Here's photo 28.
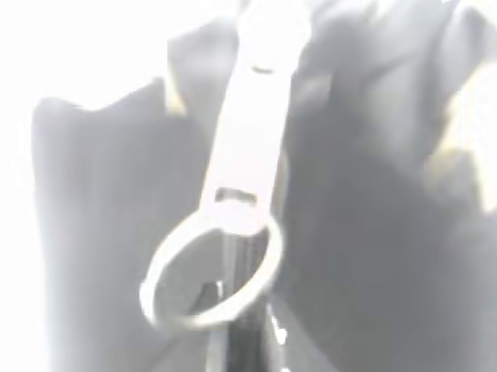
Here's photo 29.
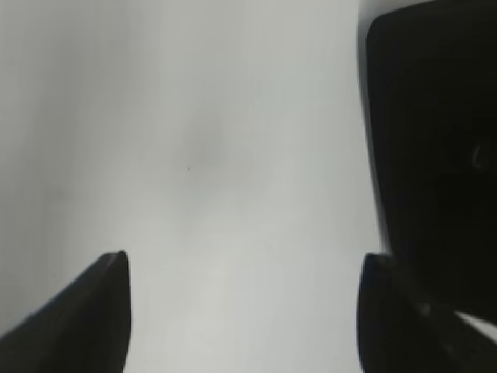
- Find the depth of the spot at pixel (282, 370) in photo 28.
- About 3.2 in from the camera.
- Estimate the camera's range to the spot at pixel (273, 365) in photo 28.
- Roughly 3.3 in.
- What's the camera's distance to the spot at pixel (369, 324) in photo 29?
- That's 4.5 in.
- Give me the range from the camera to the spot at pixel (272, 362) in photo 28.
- 3.3 in.
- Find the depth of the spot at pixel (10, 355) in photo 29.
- That's 3.0 in.
